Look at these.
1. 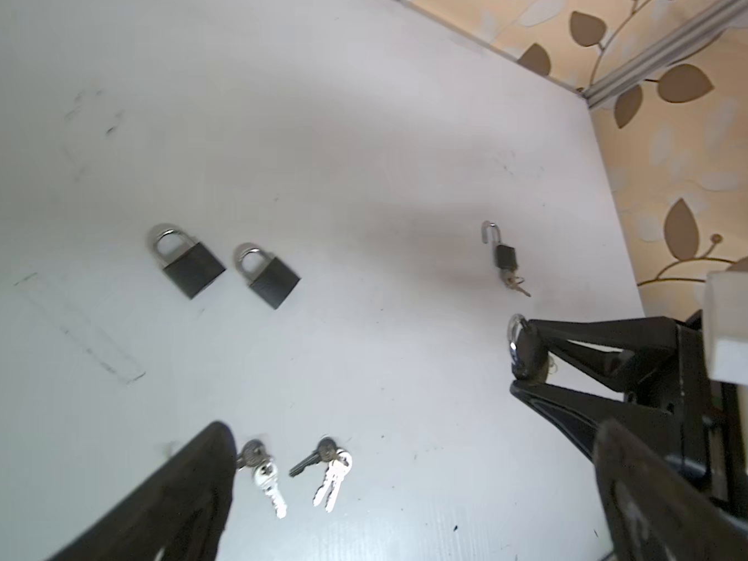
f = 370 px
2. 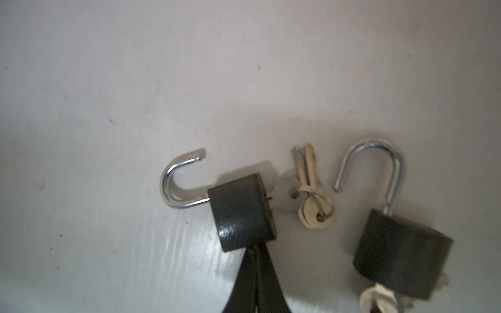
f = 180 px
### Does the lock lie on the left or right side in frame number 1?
Left.

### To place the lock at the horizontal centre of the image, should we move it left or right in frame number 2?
Left.

